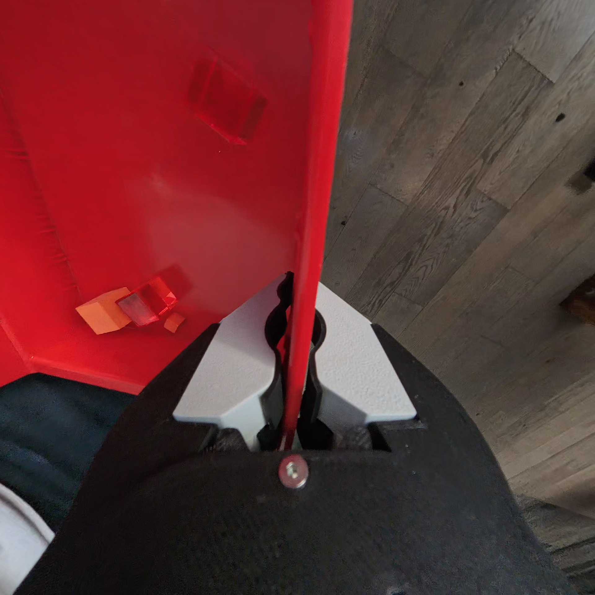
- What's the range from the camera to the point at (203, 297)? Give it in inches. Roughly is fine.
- 8 inches
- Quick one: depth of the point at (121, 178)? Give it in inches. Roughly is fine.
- 6 inches
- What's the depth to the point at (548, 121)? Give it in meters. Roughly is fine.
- 0.76 meters
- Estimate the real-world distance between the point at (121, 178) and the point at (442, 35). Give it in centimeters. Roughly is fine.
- 96 centimeters
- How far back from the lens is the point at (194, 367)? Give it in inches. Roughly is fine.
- 3 inches
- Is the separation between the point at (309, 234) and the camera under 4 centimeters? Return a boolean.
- false
